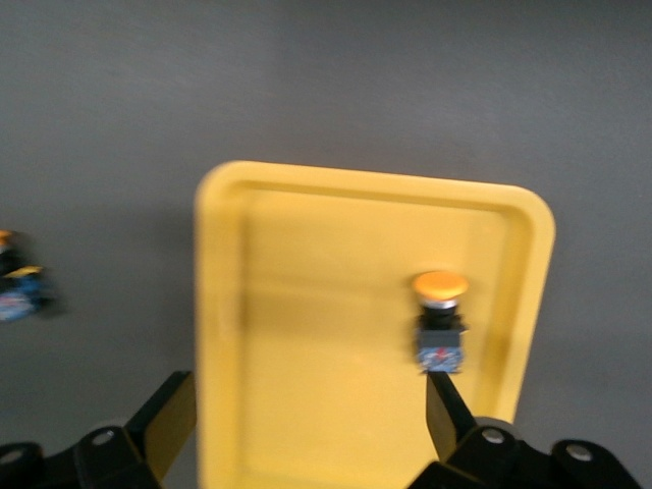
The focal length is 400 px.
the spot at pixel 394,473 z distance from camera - 0.379 m
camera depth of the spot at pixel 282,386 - 0.368 m
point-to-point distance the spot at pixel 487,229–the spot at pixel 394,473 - 0.250 m
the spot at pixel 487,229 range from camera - 0.314 m
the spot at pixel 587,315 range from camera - 0.326 m
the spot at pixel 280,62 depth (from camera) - 0.302 m
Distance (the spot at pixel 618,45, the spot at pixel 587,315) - 0.206 m
